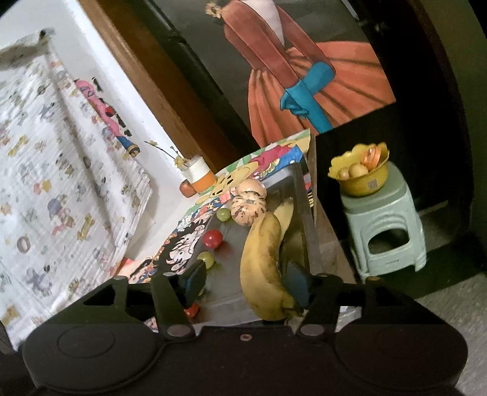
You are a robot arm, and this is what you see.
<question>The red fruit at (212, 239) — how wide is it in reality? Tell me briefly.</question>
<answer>Roughly 3.0 centimeters.</answer>
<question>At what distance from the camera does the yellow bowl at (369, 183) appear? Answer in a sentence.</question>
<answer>The camera is 60.1 centimeters from the yellow bowl at (369, 183).</answer>
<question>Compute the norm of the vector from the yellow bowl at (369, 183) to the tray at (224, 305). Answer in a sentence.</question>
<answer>My estimate is 56.6 centimeters.</answer>
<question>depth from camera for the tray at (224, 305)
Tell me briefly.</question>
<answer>Looks like 23.2 centimeters.</answer>
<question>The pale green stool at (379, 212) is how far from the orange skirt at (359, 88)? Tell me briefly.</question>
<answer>45.6 centimeters</answer>
